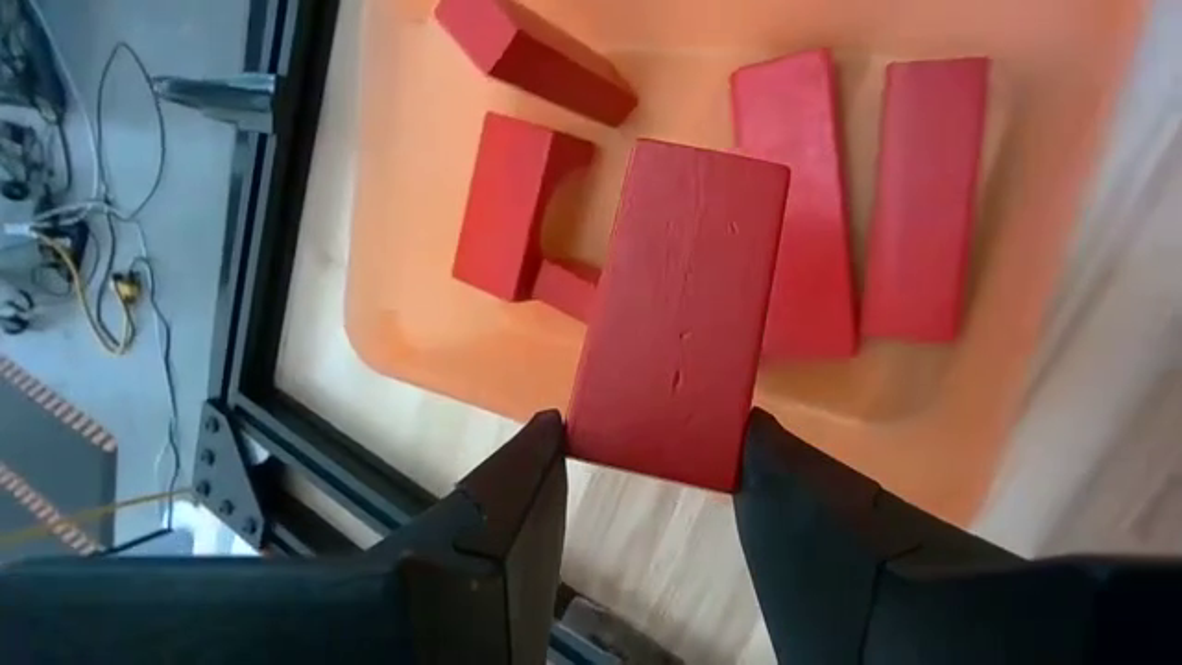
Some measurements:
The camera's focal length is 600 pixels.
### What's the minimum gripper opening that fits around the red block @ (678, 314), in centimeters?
2.8 cm

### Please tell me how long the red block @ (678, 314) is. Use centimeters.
5.6 cm

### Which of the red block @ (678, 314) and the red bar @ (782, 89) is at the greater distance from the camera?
The red bar

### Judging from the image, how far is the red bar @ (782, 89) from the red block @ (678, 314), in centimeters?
10.8 cm

